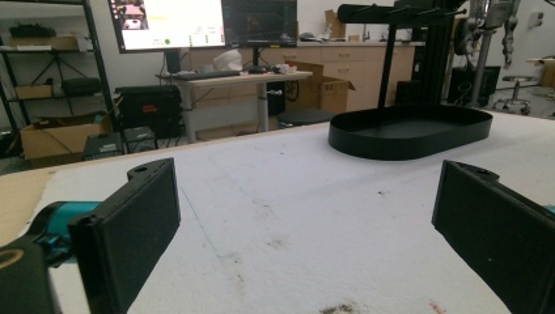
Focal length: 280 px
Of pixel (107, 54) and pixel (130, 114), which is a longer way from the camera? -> pixel (107, 54)
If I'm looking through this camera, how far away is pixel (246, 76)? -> 1.60 m
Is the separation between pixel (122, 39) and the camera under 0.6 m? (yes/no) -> no
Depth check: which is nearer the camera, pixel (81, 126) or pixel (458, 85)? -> pixel (81, 126)
